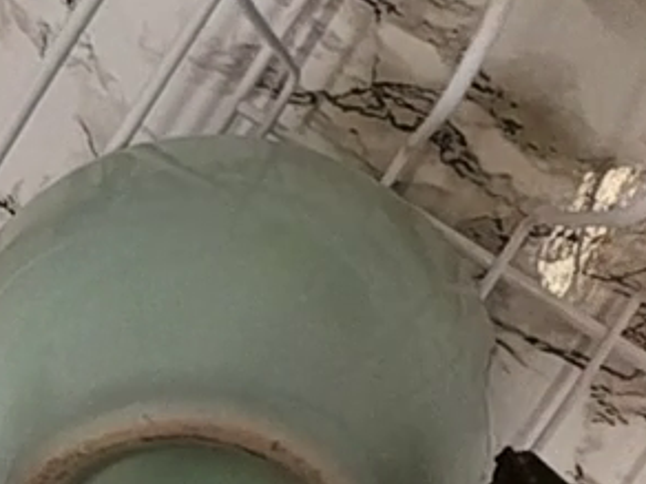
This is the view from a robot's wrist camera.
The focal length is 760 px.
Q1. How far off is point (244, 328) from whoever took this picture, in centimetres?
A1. Looks like 10.5 cm.

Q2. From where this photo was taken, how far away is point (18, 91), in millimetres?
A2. Roughly 222 mm.

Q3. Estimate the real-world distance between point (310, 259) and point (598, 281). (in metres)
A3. ~0.094 m

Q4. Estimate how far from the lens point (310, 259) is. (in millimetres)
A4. About 116 mm from the camera.

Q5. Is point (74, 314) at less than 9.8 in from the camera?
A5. yes

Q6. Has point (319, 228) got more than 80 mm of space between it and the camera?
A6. yes

